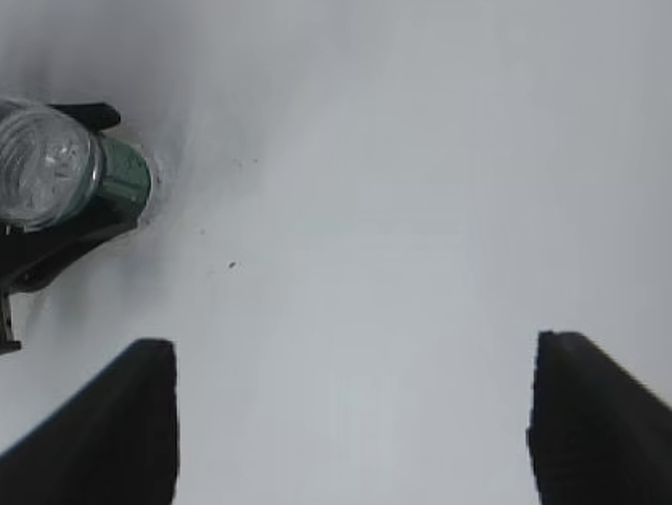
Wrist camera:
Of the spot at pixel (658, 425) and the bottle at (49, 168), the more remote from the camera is the bottle at (49, 168).
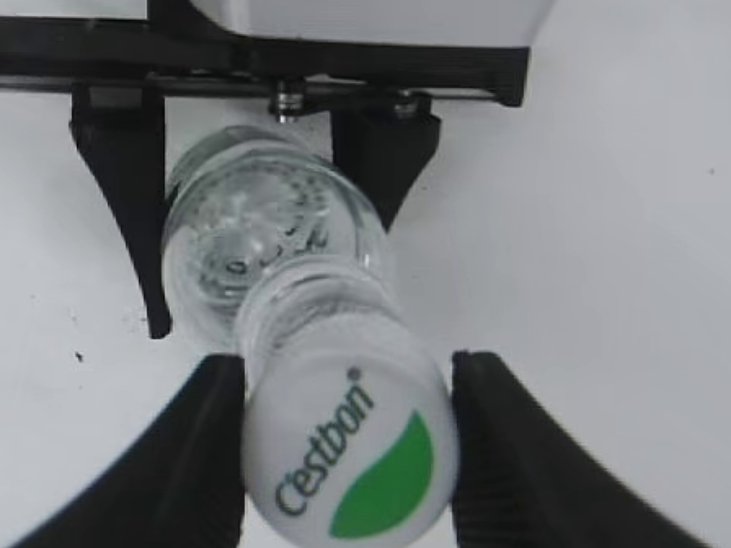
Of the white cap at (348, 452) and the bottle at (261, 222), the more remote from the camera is the bottle.
